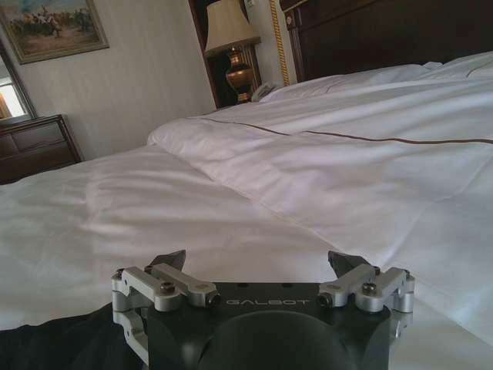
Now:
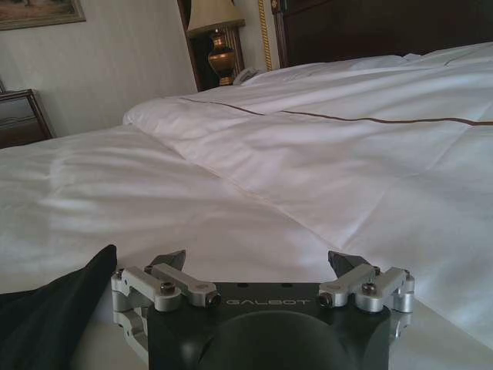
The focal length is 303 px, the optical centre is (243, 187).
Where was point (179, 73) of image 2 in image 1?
[197, 91]
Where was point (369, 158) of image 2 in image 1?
[399, 181]
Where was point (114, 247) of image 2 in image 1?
hidden
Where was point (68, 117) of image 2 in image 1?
[94, 138]
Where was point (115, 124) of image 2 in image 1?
[140, 145]
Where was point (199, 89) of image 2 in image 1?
[217, 107]
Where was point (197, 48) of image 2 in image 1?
[215, 67]
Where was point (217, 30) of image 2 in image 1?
[234, 48]
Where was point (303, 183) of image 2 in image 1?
[335, 206]
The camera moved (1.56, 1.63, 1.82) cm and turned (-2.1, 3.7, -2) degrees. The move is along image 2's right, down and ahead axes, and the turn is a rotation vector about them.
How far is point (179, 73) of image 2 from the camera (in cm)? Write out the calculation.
Match in image 1: (197, 91)
Lens distortion: small
With the camera's turn undone = (197, 91) rotated by (2.1, -3.7, 2) degrees = (180, 75)
Shift in y = 75 - 73 = 2 px, too small to triangulate
Depth by eye: about 339.8 cm
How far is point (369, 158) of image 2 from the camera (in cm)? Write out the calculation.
Match in image 1: (399, 181)
Lens distortion: small
With the camera's turn undone = (399, 181) rotated by (2.1, -3.7, 2) degrees = (375, 175)
Shift in y = 175 - 158 = 17 px
Pixels from centre = 175 - 187 = -12 px
Depth = (focal length * move down - pixels from centre * move ahead) / shift = (303 * 1.63 - (-12) * 1.82) / 17 = (493.89 - (-21.84)) / 17 = 515.73 / 17 = 30.3 cm
